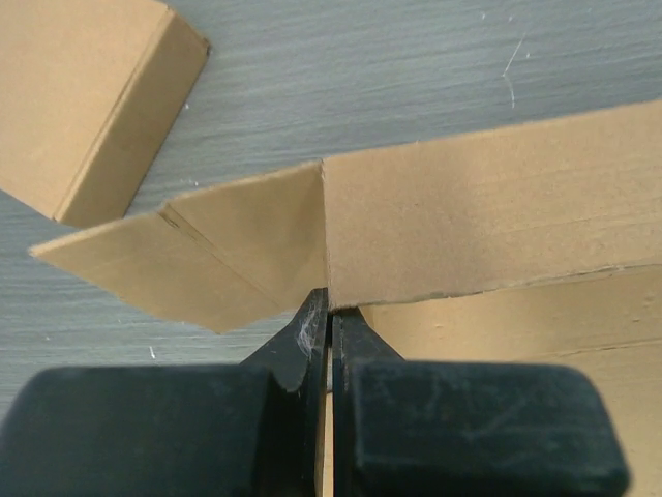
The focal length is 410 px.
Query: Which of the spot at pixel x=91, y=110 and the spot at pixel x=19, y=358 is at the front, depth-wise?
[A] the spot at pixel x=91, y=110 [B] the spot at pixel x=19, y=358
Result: A
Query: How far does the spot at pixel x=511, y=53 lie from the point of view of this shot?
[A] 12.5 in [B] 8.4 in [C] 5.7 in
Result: A
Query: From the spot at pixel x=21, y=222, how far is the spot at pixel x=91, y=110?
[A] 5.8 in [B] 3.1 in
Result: A
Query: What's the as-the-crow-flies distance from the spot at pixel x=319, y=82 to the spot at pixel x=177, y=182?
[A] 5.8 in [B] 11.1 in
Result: A
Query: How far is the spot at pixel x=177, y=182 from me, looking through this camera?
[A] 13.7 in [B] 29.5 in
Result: A
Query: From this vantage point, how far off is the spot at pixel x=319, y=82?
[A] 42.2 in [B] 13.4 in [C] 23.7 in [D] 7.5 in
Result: B
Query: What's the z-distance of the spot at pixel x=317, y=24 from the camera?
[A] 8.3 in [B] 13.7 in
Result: B
